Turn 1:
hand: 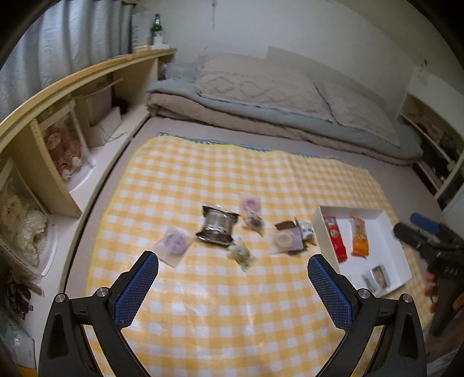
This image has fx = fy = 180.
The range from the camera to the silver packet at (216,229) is 40.4 centimetres.
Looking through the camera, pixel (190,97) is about 62.7 centimetres away.
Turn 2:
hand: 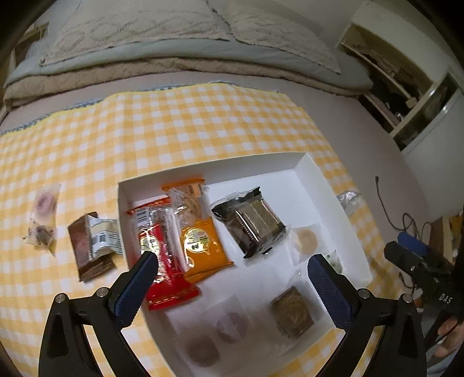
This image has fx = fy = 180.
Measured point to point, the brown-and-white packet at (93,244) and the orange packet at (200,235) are 15.2 centimetres apart.
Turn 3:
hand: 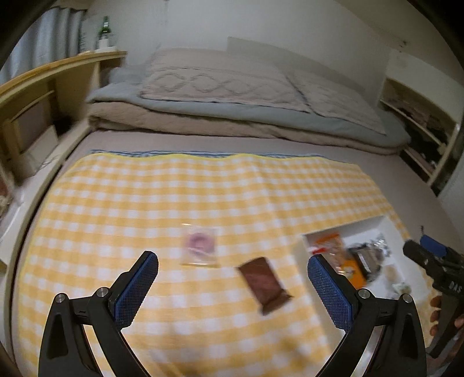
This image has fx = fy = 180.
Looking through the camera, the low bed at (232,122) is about 51.7 centimetres away.
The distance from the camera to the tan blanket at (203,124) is 49.2 centimetres.
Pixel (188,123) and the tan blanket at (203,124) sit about 4.4 centimetres from each other.
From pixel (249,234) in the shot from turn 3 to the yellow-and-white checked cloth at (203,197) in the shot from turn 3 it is 11.4 centimetres.
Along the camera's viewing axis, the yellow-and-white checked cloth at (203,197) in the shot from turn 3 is 34.5 centimetres out.
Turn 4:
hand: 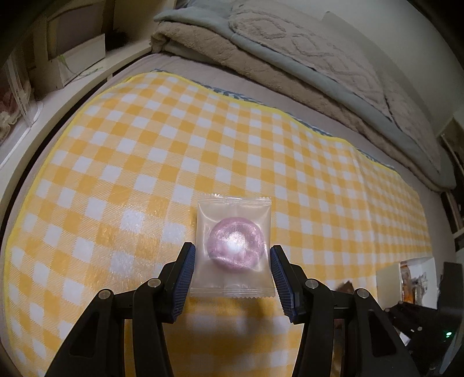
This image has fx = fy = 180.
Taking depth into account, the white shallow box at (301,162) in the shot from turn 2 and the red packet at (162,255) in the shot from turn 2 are 29.5 centimetres apart.
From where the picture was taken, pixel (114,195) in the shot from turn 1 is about 40.1 centimetres away.
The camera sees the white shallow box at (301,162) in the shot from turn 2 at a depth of 33.7 centimetres.
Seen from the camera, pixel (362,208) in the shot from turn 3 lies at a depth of 40.8 centimetres.
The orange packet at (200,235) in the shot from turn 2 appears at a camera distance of 23.1 centimetres.
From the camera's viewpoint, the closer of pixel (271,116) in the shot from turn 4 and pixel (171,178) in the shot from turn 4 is pixel (171,178) in the shot from turn 4.
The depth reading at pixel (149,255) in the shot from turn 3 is 8.9 centimetres.
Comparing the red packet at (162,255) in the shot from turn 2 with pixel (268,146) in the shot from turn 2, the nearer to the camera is the red packet at (162,255) in the shot from turn 2.
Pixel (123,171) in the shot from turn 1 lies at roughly 46.8 centimetres from the camera.
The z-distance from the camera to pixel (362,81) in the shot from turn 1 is 81.8 centimetres.
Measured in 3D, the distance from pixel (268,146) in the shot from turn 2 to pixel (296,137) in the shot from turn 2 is 10.1 centimetres.
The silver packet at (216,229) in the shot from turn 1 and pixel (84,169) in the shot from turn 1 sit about 41.7 centimetres from each other.
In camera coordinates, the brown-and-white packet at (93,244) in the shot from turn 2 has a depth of 18.4 centimetres.
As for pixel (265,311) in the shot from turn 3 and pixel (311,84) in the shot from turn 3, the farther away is pixel (311,84) in the shot from turn 3.
